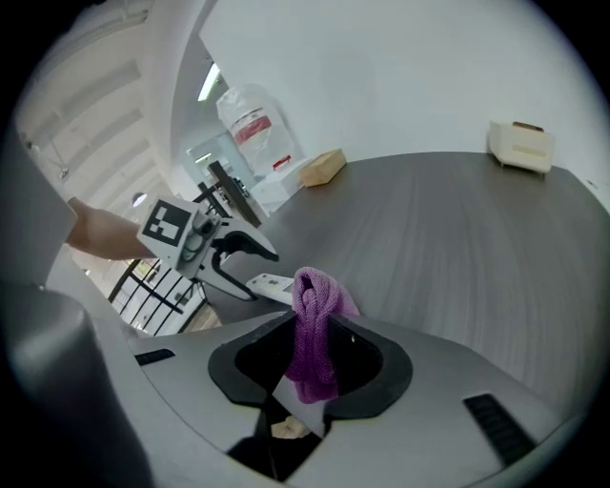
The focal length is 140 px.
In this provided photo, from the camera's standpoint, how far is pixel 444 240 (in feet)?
0.58

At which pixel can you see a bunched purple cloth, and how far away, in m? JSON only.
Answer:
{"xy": [315, 315], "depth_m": 0.098}

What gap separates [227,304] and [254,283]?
0.10 meters

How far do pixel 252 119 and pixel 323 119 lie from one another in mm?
325

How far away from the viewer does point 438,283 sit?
0.14 m

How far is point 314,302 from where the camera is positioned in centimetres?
10.2

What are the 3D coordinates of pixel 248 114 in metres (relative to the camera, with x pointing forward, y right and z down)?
(0.478, -0.274, -0.551)

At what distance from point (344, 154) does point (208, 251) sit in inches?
28.01

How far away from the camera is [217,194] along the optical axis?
1696 mm

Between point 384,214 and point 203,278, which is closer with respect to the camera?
point 203,278

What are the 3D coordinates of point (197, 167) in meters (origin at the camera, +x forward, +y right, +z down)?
(2.990, -3.010, -1.961)

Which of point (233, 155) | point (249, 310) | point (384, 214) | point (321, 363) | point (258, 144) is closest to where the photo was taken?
point (321, 363)

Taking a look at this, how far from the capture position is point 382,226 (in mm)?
258

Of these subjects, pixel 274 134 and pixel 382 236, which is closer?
pixel 382 236

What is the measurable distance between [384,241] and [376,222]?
5.8 centimetres

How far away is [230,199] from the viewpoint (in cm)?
186.3

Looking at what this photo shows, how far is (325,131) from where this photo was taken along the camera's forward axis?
23.36 inches

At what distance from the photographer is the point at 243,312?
0.24 meters

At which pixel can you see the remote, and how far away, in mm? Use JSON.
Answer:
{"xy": [272, 285], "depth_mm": 226}
